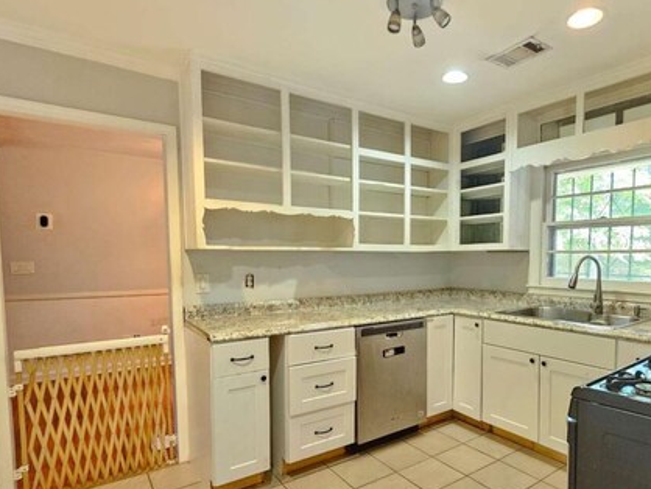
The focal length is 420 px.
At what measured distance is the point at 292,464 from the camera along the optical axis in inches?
94.1

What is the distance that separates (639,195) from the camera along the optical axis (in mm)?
2512

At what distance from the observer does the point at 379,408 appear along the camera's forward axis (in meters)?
2.63

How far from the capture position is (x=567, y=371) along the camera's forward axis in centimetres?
215

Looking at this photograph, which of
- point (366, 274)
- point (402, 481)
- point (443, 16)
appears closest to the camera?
point (443, 16)

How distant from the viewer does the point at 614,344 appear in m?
1.94

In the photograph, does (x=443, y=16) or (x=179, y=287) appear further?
(x=179, y=287)

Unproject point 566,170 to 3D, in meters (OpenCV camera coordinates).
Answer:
(1.84, -0.56, 2.97)

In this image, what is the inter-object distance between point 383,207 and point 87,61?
2.12 metres

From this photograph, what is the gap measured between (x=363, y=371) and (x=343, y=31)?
6.26 feet

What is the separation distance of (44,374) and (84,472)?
0.63 metres

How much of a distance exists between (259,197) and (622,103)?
2.50m

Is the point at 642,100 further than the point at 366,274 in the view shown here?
No

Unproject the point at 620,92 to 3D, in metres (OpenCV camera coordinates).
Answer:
(1.92, -0.98, 2.52)

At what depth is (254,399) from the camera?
230 cm

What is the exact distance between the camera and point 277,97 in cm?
295

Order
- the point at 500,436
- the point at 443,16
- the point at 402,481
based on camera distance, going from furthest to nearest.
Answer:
the point at 500,436 > the point at 402,481 > the point at 443,16

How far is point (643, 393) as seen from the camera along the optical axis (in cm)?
106

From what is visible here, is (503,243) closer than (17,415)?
No

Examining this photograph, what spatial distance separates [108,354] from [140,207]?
2873 millimetres

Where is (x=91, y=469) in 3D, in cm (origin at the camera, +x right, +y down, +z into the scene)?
(-136, 135, 259)

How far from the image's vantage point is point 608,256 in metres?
2.66

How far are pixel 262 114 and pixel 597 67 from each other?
2.16m
